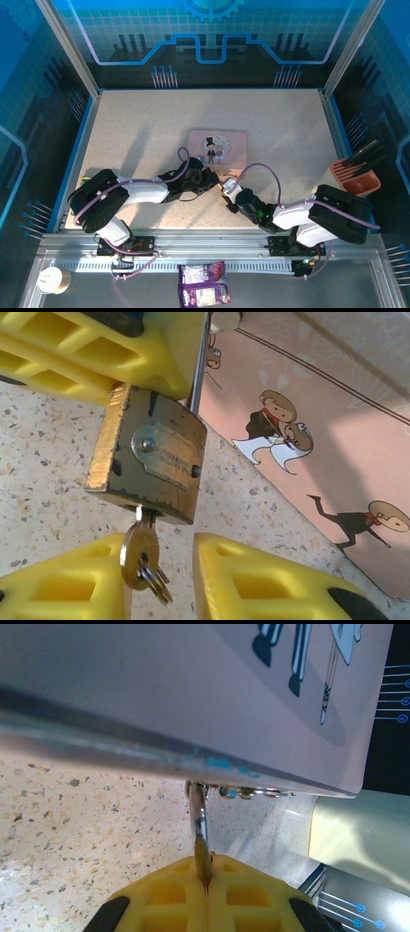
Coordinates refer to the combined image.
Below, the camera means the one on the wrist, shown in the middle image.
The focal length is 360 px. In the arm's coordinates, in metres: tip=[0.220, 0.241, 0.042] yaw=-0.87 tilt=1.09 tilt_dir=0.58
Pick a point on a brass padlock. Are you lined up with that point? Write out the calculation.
Brass padlock: at (146, 451)
Going straight down, the gripper lands at: (163, 552)
Offset right in the image ~ -0.010 m
Offset up in the image ~ 0.013 m
Image right, in the arm's axes = (cos(yaw), sin(yaw)) = (cos(-0.87), sin(-0.87)) = (0.645, -0.764)
Image up, in the arm's axes = (-sin(yaw), cos(yaw)) = (0.764, 0.645)
Move = offset right * image right + offset up * image up = -0.010 * (0.645, -0.764) + 0.013 * (0.764, 0.645) = (0.003, 0.016) m
Goal = tip + move = (0.220, 0.241) + (0.003, 0.016) = (0.223, 0.257) m
Length of the move = sqrt(0.003**2 + 0.016**2) = 0.016 m
Lined up (within 0.02 m)? 0.016 < 0.02, so yes
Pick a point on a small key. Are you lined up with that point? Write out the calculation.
Small key: at (141, 553)
Going straight down, the gripper lands at: (163, 552)
Offset right in the image ~ -0.009 m
Offset up in the image ~ -0.004 m
Image right, in the arm's axes = (cos(yaw), sin(yaw)) = (cos(-0.87), sin(-0.87)) = (0.645, -0.764)
Image up, in the arm's axes = (-sin(yaw), cos(yaw)) = (0.764, 0.645)
Move = offset right * image right + offset up * image up = -0.009 * (0.645, -0.764) + (-0.004) * (0.764, 0.645) = (-0.009, 0.004) m
Goal = tip + move = (0.220, 0.241) + (-0.009, 0.004) = (0.211, 0.245) m
Length of the move = sqrt((-0.009)**2 + 0.004**2) = 0.010 m
Lined up (within 0.02 m)? 0.010 < 0.02, so yes
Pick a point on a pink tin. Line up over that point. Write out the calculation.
Pink tin: at (341, 424)
Going straight down, the gripper lands at: (163, 552)
Offset right in the image ~ 0.052 m
Offset up in the image ~ 0.036 m
Image right, in the arm's axes = (cos(yaw), sin(yaw)) = (cos(-0.87), sin(-0.87)) = (0.645, -0.764)
Image up, in the arm's axes = (-sin(yaw), cos(yaw)) = (0.764, 0.645)
Move = offset right * image right + offset up * image up = 0.052 * (0.645, -0.764) + 0.036 * (0.764, 0.645) = (0.061, -0.017) m
Goal = tip + move = (0.220, 0.241) + (0.061, -0.017) = (0.281, 0.224) m
Length of the move = sqrt(0.061**2 + (-0.017)**2) = 0.063 m
Lined up before the move (within 0.02 m)? 0.063 >= 0.02, so no
